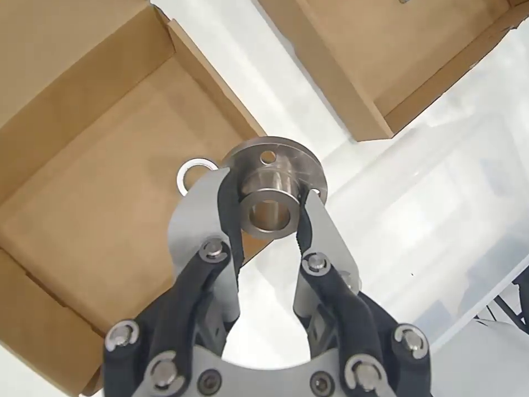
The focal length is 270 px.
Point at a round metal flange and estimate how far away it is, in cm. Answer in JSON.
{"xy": [273, 170], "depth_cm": 12.4}
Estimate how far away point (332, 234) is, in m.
0.104
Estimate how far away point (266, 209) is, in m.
0.141
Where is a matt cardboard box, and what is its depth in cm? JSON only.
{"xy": [65, 103], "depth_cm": 23.8}
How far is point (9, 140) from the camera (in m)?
0.227
